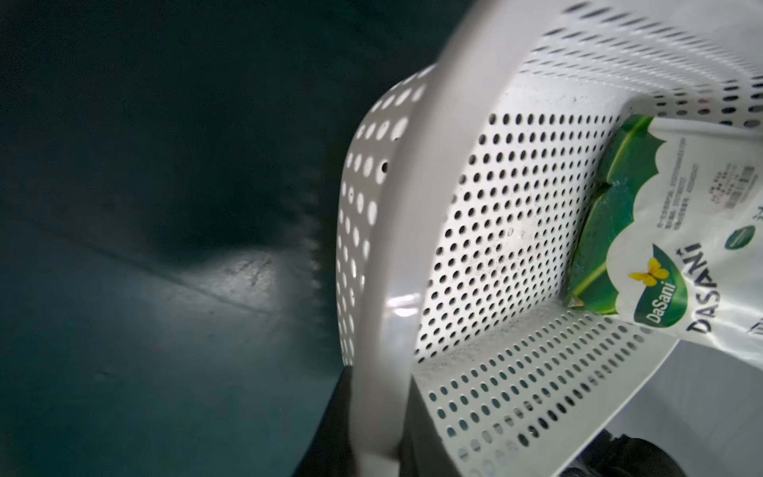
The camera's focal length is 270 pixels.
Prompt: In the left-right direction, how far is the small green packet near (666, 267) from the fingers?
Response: 214 millimetres right

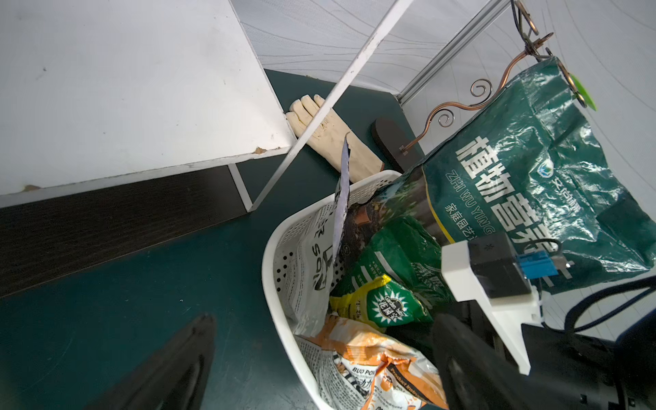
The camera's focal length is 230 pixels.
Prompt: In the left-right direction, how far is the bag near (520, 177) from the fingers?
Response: 196 millimetres right

